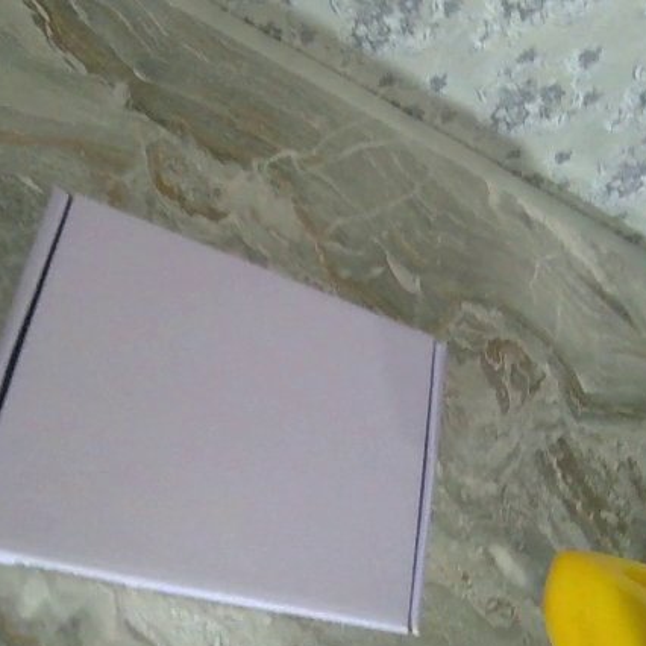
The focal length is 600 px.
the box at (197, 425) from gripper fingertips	150 millimeters
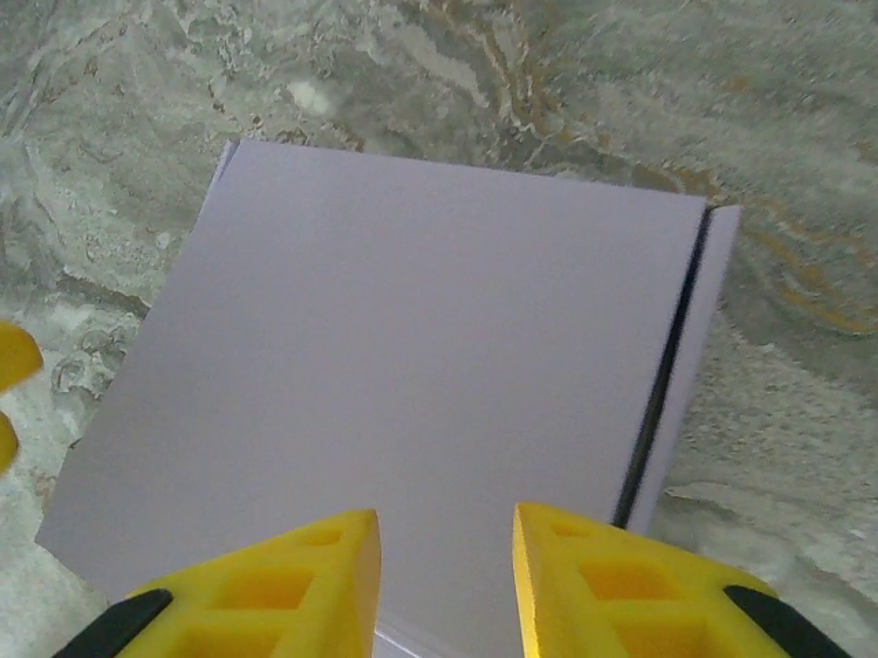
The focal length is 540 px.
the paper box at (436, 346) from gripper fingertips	80 millimeters
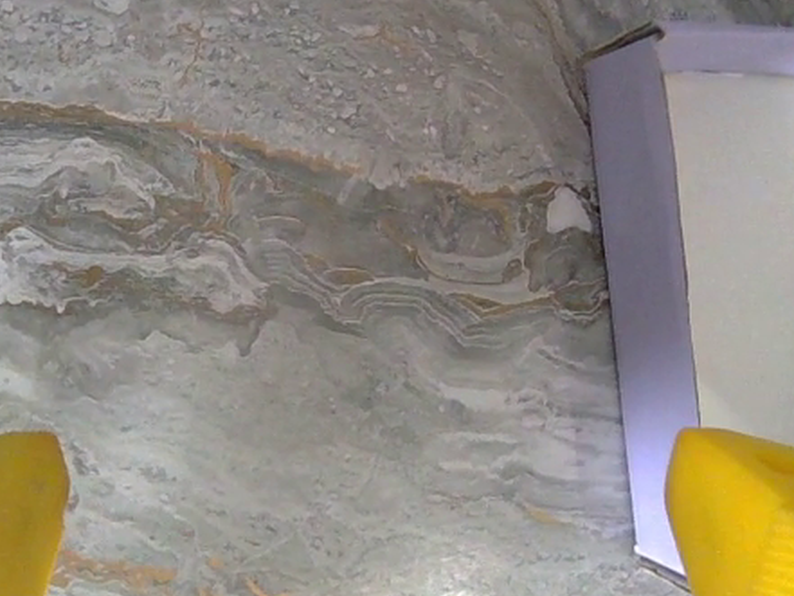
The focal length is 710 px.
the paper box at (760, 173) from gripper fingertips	293 millimeters
